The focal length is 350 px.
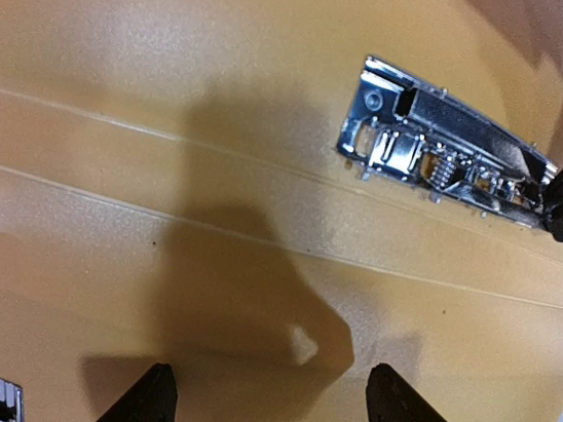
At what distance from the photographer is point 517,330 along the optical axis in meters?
0.126

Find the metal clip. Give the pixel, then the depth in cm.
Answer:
(447, 158), 9.7 cm

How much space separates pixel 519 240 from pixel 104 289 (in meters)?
0.149

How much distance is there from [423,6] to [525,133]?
0.063m

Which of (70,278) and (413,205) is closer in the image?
(70,278)

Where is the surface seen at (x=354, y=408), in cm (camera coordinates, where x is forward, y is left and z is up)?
(10.9, -2.7, -7.0)

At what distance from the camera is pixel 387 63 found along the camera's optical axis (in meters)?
0.095

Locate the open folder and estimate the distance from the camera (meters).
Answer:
(150,85), 0.083 meters

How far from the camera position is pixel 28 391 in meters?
0.083

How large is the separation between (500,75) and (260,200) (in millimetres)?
102

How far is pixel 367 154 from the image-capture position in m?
0.095

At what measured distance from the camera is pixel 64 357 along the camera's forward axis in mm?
85

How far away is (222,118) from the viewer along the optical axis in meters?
0.088

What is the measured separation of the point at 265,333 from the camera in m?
0.097

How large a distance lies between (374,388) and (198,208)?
7.1 cm

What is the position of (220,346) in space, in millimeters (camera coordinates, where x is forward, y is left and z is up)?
(95, 17, -39)

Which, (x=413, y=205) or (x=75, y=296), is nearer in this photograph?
(x=75, y=296)

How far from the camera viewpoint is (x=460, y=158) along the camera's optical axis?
0.098 m
